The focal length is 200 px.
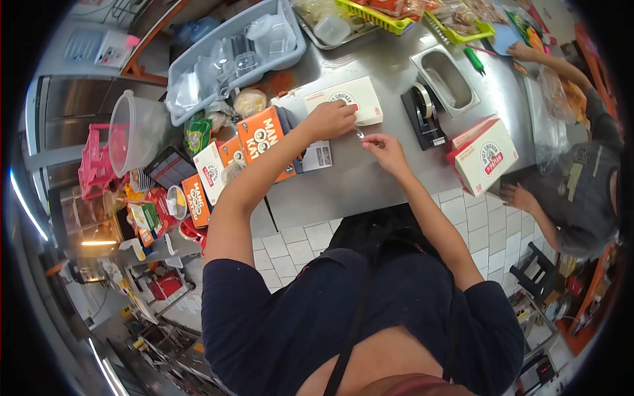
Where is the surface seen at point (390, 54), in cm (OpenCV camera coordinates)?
(21.7, -44.0, 50.6)

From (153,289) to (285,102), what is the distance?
119.86 inches

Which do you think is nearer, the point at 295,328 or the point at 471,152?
the point at 295,328

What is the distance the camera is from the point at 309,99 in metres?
0.469

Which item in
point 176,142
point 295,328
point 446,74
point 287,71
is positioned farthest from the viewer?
point 176,142

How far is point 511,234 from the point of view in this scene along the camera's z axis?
3.820 feet

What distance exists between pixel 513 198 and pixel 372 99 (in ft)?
1.863

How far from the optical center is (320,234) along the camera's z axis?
136.2 centimetres

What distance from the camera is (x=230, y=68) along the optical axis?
0.473m

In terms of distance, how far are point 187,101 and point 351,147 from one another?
1.888 ft

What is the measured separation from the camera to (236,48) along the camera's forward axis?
0.498 metres

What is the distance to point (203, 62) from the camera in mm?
525

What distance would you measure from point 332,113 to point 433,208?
0.273 meters

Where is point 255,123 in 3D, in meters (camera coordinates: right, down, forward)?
(-0.159, -0.167, 0.445)

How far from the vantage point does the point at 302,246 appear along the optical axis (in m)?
1.488

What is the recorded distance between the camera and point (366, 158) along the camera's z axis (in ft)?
1.936

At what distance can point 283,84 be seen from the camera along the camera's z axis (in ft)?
1.735

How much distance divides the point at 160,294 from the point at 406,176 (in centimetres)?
293.0

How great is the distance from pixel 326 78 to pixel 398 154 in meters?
0.309

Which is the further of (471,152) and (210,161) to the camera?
(210,161)

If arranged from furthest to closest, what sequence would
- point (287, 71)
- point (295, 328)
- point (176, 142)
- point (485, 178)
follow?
point (176, 142), point (287, 71), point (485, 178), point (295, 328)

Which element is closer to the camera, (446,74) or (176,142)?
(446,74)

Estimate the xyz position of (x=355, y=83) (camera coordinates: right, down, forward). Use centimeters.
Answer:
(8.2, -27.3, 44.6)
